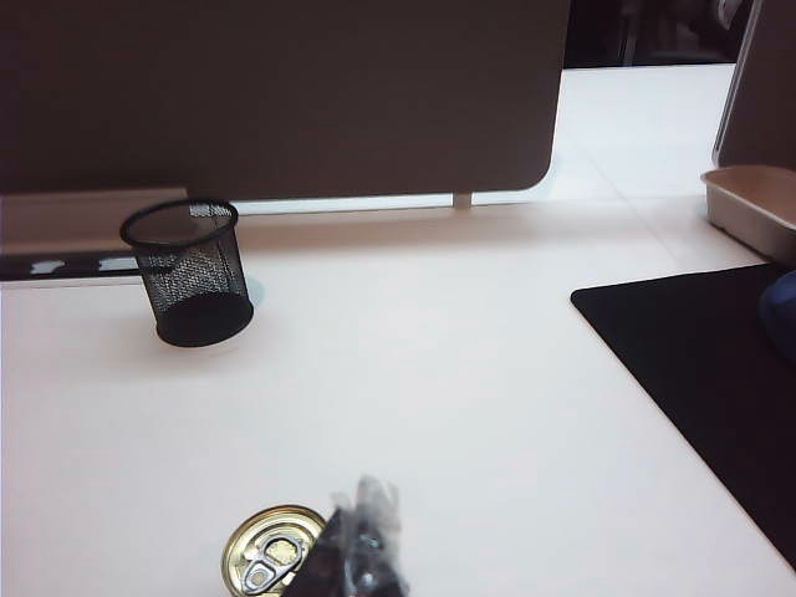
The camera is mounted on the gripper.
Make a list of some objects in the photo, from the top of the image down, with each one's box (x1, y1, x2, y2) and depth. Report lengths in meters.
- beige tray: [701, 165, 796, 267], 0.562 m
- black mesh pen holder: [121, 198, 254, 347], 0.439 m
- black mat: [572, 265, 796, 568], 0.460 m
- gold tin can: [221, 505, 325, 597], 0.278 m

